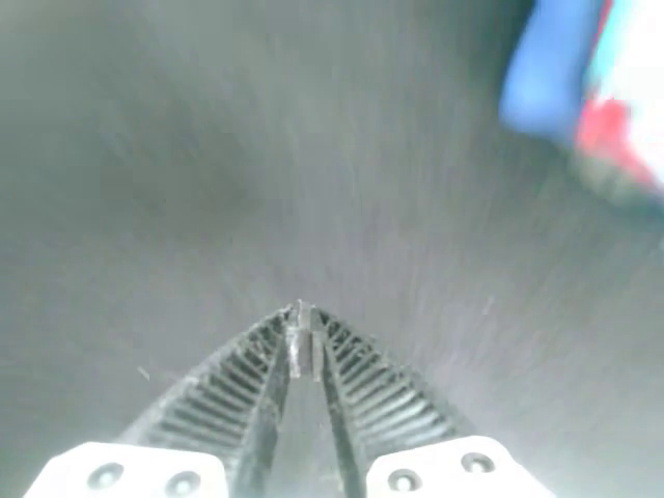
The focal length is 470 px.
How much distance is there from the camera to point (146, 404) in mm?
177

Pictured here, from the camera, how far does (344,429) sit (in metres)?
0.090

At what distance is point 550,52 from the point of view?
0.164 meters

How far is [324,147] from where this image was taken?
7.14 inches

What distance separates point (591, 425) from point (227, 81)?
0.208 m

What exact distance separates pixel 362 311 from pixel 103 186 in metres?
0.108

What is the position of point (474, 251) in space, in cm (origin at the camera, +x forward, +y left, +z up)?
(19.3, -5.3, -0.1)

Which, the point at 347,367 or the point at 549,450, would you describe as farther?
the point at 549,450

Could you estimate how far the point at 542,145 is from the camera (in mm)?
194

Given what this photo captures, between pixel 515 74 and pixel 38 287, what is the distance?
193 millimetres

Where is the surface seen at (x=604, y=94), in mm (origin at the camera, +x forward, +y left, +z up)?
(159, -87, 52)

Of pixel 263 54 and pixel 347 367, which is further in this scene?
pixel 263 54

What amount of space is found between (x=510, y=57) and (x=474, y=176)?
0.163 feet

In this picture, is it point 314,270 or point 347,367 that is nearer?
point 347,367

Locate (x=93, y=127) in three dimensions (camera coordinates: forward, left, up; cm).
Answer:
(16.9, 9.1, 4.4)

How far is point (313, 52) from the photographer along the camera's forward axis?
0.178 m

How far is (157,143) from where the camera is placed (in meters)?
0.173

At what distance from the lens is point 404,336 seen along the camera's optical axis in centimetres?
19.1

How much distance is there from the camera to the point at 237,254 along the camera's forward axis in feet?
0.589

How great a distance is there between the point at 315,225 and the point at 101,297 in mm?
84

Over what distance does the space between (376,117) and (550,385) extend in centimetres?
13.5
